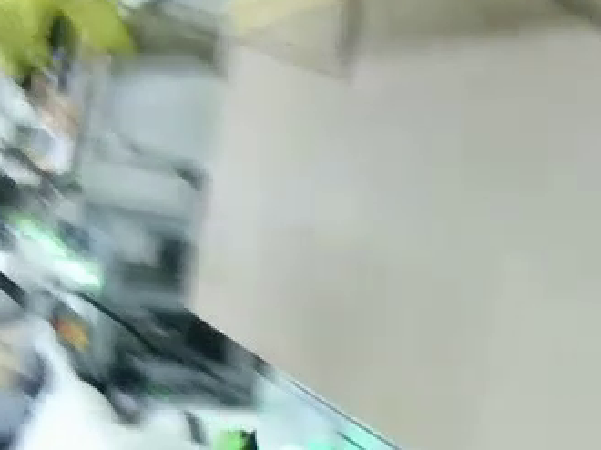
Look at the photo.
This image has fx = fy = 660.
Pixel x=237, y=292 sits 0.971 meters from the camera.
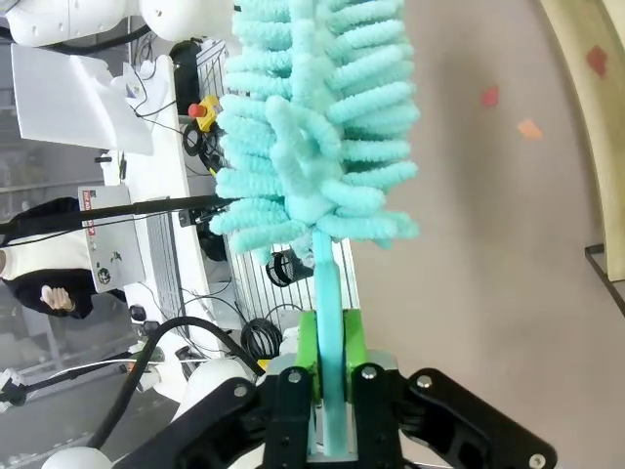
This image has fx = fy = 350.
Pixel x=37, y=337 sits 1.922 meters from the camera.
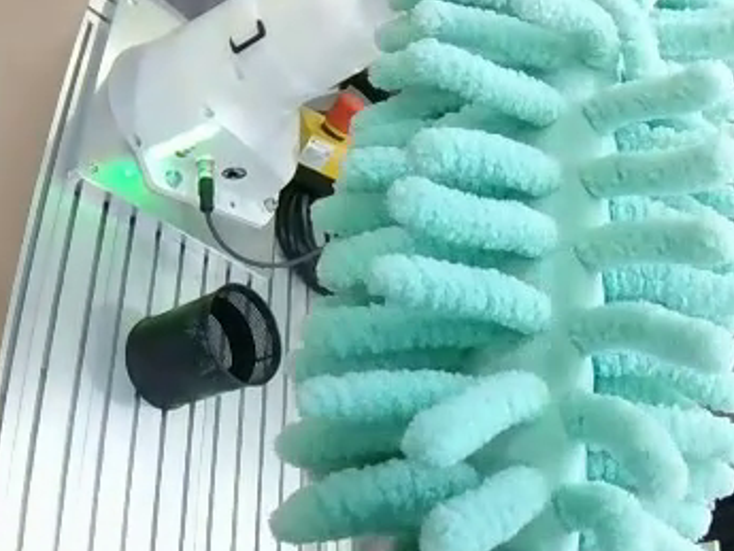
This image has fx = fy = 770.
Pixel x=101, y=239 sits 0.694 meters from the camera.
